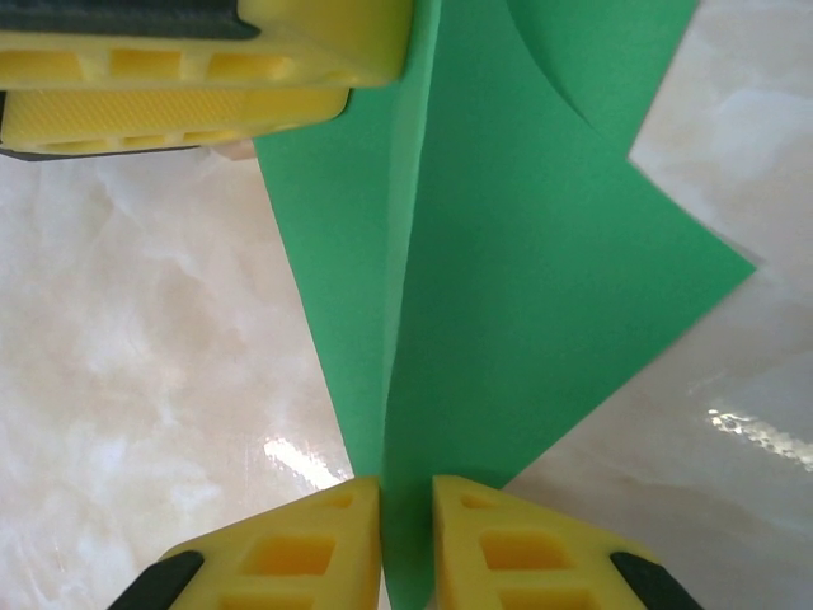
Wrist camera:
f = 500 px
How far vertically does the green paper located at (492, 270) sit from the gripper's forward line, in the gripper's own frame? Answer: Up by 0.040 metres
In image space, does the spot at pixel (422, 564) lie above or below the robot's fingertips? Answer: Below
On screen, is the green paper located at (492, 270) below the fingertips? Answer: No
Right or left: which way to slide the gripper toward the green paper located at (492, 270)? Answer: Right
